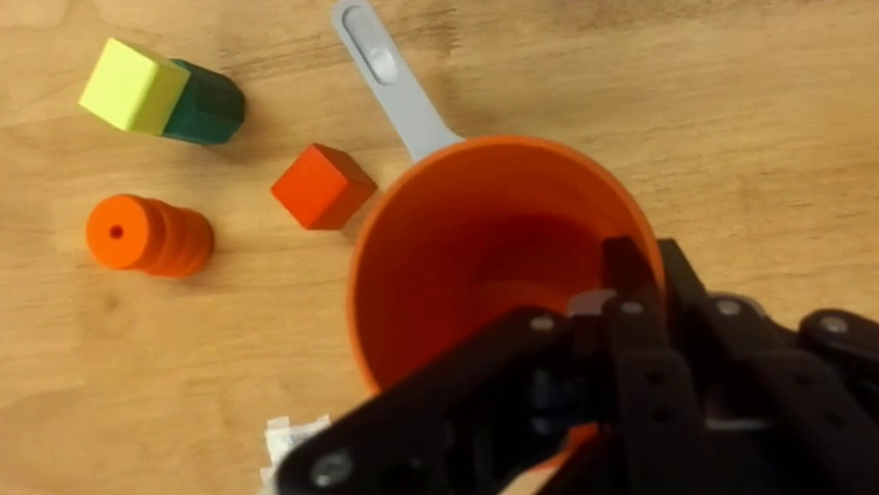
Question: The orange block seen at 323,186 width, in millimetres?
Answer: Roughly 40 mm.

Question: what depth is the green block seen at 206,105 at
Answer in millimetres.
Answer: Roughly 317 mm.

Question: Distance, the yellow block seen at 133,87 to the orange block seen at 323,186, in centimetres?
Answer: Roughly 9.1 cm.

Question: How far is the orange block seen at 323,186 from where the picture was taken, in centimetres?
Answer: Roughly 30.0 cm.

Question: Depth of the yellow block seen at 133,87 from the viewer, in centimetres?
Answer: Roughly 28.2 cm.

